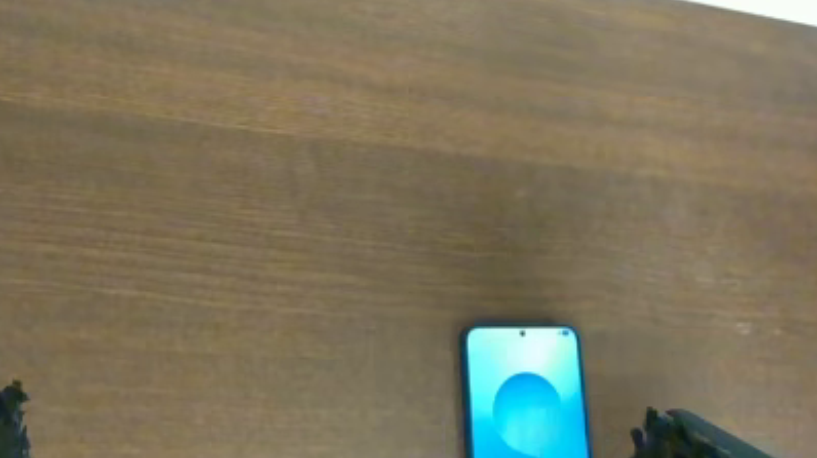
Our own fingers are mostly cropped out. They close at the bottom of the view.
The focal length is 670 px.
(1) Is the separation between the phone at pixel <522, 378> and the tool tip below 10 cm?
a) Yes
b) No
Solution: b) No
